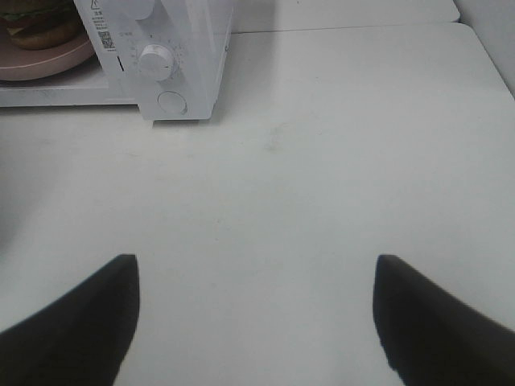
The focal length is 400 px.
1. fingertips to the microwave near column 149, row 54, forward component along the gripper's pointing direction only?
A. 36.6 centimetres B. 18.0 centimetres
A. 36.6 centimetres
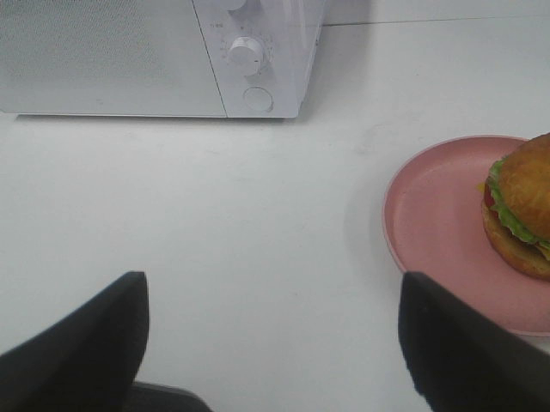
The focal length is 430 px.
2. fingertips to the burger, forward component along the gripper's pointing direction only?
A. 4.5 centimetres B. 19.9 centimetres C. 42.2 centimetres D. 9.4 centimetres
B. 19.9 centimetres
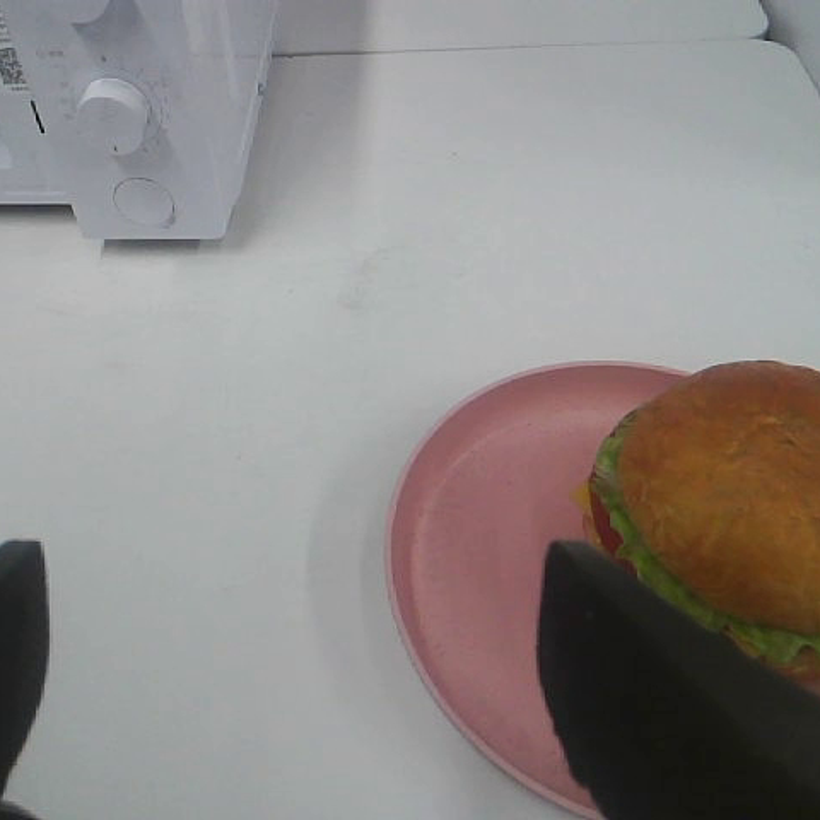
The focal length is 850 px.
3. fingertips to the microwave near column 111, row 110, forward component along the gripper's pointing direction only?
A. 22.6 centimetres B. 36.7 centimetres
B. 36.7 centimetres
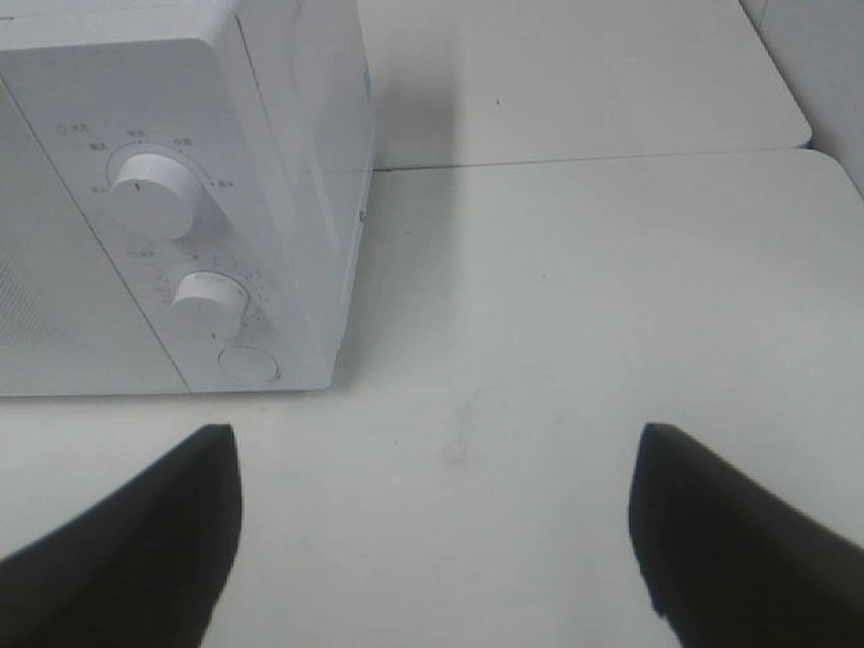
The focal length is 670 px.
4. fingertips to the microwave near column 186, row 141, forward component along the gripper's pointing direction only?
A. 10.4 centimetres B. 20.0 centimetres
B. 20.0 centimetres
